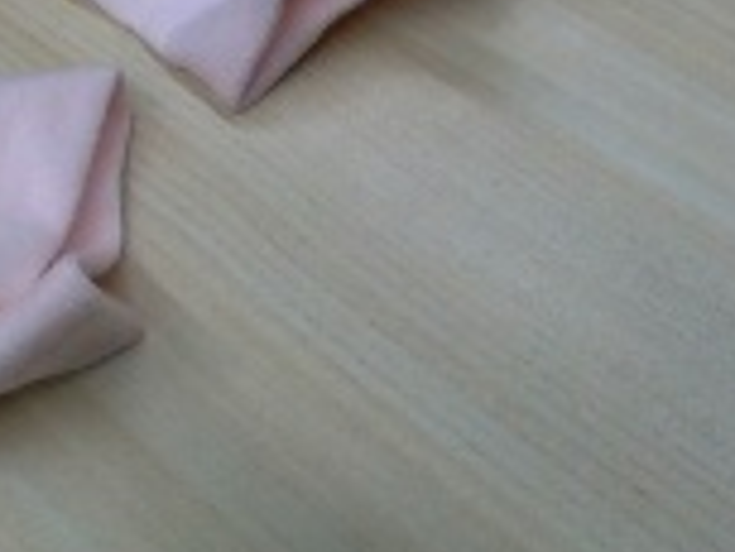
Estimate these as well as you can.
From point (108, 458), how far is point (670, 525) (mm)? 81 mm
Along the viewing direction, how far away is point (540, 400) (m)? 0.156 m
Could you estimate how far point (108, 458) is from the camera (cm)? 15.7 cm
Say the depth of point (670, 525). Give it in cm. 14.8 cm
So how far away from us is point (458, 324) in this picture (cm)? 16.2 cm
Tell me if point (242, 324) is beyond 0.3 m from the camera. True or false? false
